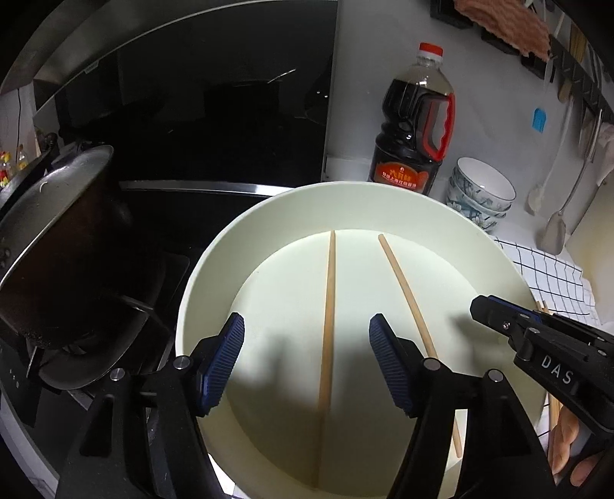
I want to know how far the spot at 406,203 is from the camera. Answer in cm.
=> About 23.6 cm
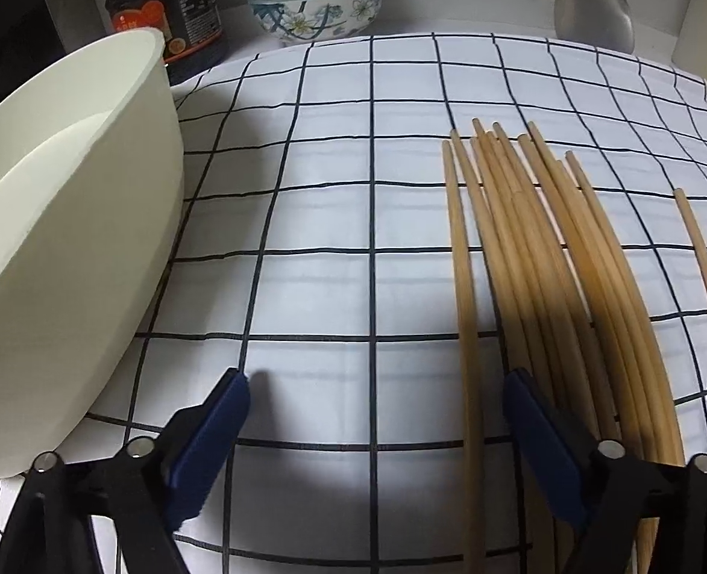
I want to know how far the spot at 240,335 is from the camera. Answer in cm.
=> About 13.5 cm
